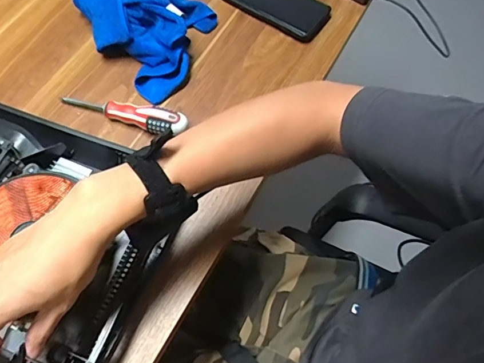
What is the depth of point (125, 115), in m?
0.545
